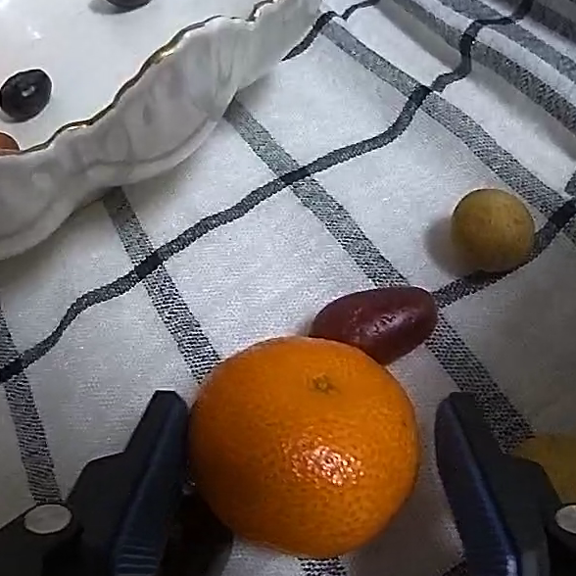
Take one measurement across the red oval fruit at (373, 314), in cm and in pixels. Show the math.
Actual size ~ 2.5 cm
Edge pixels: (334, 299), (429, 337)
Apparent size = sqrt((429 - 334)**2 + (337 - 299)**2) = 102 px
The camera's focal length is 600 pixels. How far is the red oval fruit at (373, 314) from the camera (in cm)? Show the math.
Distance from the camera = focal length * actual size / apparent size = 600 * 2.5 / 102 = 14.7 cm
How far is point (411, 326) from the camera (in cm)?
14.4
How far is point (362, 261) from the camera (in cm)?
16.8
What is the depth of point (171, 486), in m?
0.099
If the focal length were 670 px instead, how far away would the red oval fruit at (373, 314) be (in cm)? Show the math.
Distance from the camera = focal length * actual size / apparent size = 670 * 2.5 / 102 = 16.4 cm
